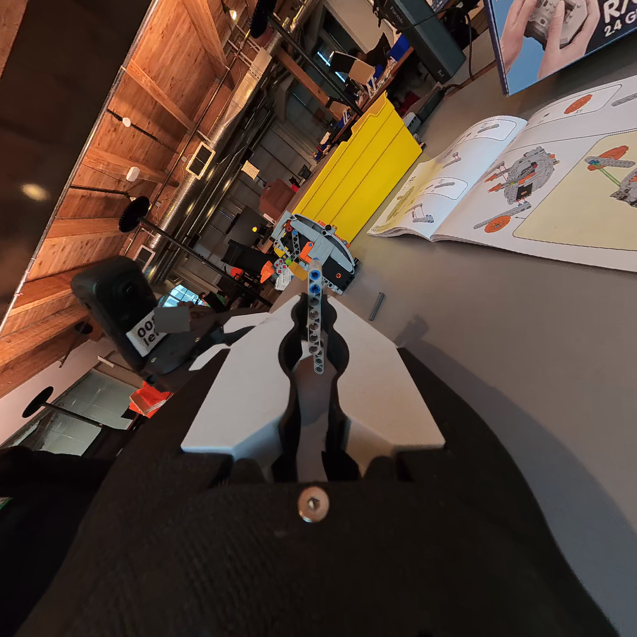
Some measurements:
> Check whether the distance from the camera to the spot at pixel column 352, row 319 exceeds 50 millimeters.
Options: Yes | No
Yes
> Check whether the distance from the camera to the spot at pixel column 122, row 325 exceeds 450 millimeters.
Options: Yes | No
No
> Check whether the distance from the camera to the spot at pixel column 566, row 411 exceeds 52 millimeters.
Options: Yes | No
Yes
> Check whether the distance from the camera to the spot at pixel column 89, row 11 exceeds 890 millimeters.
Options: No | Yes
Yes
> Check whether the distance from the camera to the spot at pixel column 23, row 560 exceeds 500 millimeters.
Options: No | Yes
No
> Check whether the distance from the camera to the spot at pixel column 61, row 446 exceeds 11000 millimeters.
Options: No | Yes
No
